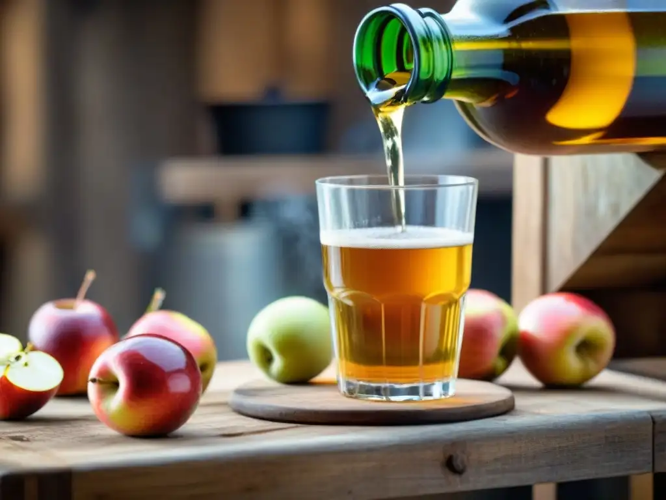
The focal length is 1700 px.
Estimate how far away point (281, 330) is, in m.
1.029
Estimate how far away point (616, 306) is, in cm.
116.6
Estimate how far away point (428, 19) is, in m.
0.900
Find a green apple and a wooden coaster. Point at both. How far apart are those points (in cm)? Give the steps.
Green apple: pixel (291, 339), depth ~ 102.5 cm
Wooden coaster: pixel (365, 411), depth ~ 91.7 cm
Offset in the image plane ~ 5.4 cm
Depth offset = 102.5 - 91.7 = 10.8 cm
Straight-line distance = sqrt(offset in the image plane**2 + depth offset**2) = sqrt(5.4**2 + 10.8**2) = 12.1 cm
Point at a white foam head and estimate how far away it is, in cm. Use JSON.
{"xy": [396, 238], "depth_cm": 94.5}
